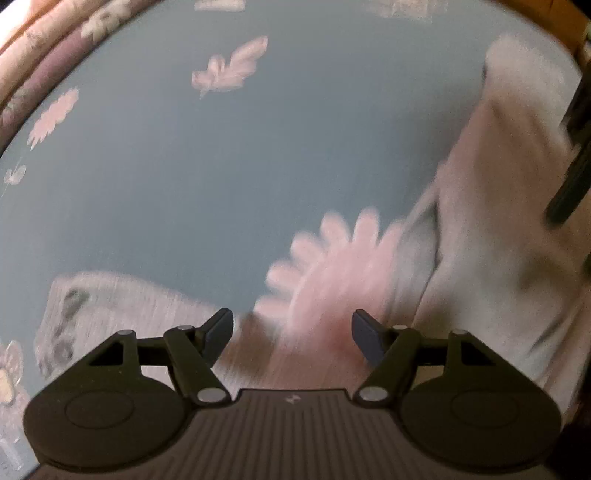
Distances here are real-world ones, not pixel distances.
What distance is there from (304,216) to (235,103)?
167 millimetres

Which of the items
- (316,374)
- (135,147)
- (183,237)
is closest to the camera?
(316,374)

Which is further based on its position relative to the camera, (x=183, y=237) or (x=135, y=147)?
(x=135, y=147)

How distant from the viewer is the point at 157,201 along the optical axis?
25.2 centimetres

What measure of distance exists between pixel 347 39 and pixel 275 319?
1.233 feet

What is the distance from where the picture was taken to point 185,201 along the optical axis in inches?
9.76

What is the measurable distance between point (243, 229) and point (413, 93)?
0.811ft

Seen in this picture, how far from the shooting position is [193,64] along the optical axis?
1.073ft

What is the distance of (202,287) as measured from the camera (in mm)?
221

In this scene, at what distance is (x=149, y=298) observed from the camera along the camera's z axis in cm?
22.2

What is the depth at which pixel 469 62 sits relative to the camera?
0.897ft

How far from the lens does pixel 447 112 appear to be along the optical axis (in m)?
0.250

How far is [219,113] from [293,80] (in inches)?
3.75

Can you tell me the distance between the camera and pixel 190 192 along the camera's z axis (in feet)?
0.822

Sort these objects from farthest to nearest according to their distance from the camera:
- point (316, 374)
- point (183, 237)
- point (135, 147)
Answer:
point (135, 147), point (183, 237), point (316, 374)

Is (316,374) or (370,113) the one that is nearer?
(316,374)

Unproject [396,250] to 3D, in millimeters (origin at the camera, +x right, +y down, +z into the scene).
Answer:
(82, 2, 212)

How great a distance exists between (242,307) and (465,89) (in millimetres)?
362

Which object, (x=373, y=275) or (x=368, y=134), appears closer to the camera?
(x=373, y=275)

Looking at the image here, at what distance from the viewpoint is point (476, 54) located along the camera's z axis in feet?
0.911

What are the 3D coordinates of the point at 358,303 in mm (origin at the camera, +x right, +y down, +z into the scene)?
(49, 43, 206)

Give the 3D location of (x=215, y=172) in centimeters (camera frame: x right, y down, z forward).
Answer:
(-7.7, -7.4, 25.4)

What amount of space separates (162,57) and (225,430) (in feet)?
1.725
